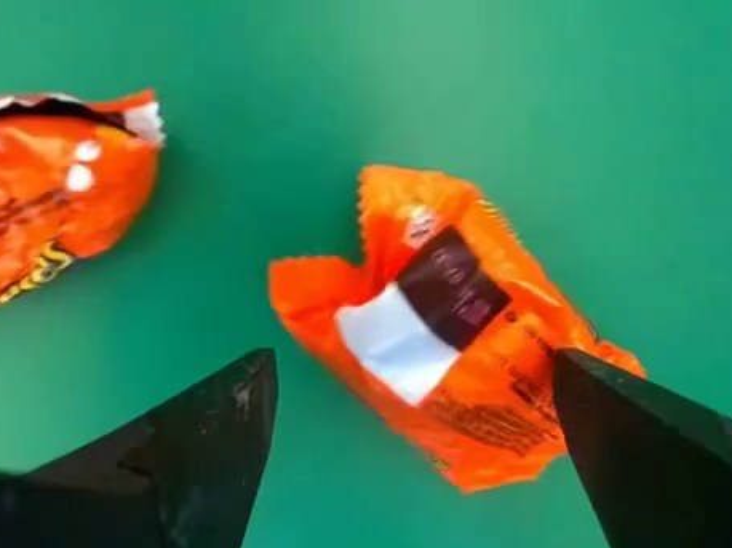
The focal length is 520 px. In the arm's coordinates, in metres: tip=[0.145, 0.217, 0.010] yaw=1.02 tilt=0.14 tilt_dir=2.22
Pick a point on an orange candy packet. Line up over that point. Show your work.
Orange candy packet: at (453, 326)
Spot straight below the gripper: (420, 373)
Error right in the picture ≈ 0.005 m
Error up in the picture ≈ 0.011 m
Picture right, in the arm's axes = (cos(yaw), sin(yaw)) = (cos(1.02), sin(1.02)) = (0.523, 0.852)
Picture up, in the arm's axes = (-sin(yaw), cos(yaw)) = (-0.852, 0.523)
Move = error right × picture right + error up × picture up = 0.005 × (0.523, 0.852) + 0.011 × (-0.852, 0.523) = (-0.007, 0.010) m
New position = tip + move = (0.145, 0.217) + (-0.007, 0.010) = (0.138, 0.227) m
Distance to move = √((-0.007)² + 0.010²) = 0.012 m
Lined up already (within 0.02 m)? 0.012 < 0.02, so yes
